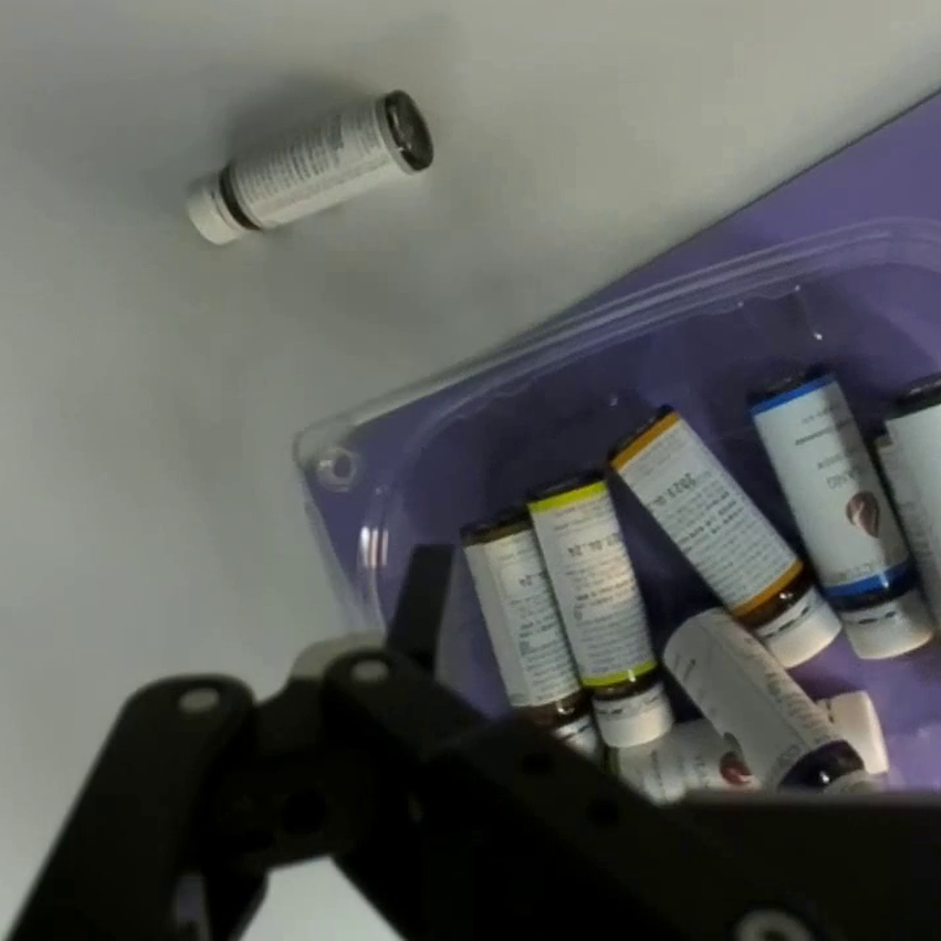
**Question:** Tell me the actual length of the label located at (x=676, y=478).
**Answer:** around 5.6 cm

**Question:** How much jaw opening does the label located at (x=676, y=478) require?
**Answer:** around 2.3 cm

**Question:** How far off is the red drop emblem located at (x=863, y=505) from the label located at (x=676, y=478)?
**Answer:** around 4.9 cm

